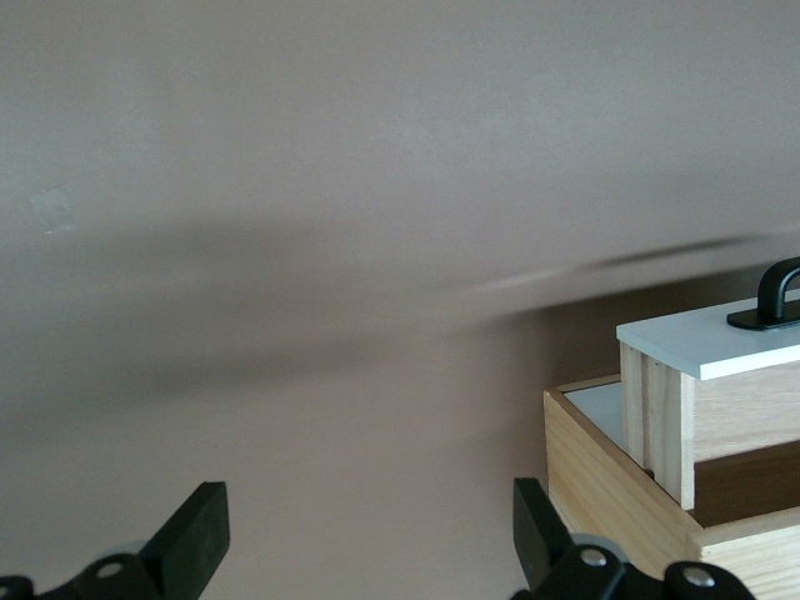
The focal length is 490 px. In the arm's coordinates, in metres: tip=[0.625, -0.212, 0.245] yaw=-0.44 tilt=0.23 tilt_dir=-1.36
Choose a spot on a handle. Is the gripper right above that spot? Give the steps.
Handle: pixel (773, 313)
Going straight down, the gripper lands at: (347, 299)
Error right in the image ≈ 0.253 m
Error up in the image ≈ 0.016 m (measured in the arm's xy plane; from this camera angle, the point appears below the landing spot)
Image right, in the arm's axes = (cos(yaw), sin(yaw)) = (cos(-0.44), sin(-0.44)) = (0.905, -0.426)
Image up, in the arm's axes = (-sin(yaw), cos(yaw)) = (0.426, 0.905)
Move = error right × image right + error up × image up = 0.253 × (0.905, -0.426) + 0.016 × (0.426, 0.905) = (0.236, -0.093) m
New position = tip + move = (0.625, -0.212) + (0.236, -0.093) = (0.861, -0.305) m
Distance to move = √(0.236² + (-0.093)²) = 0.254 m
Lined up (within 0.02 m)? 0.254 ≥ 0.02, so no
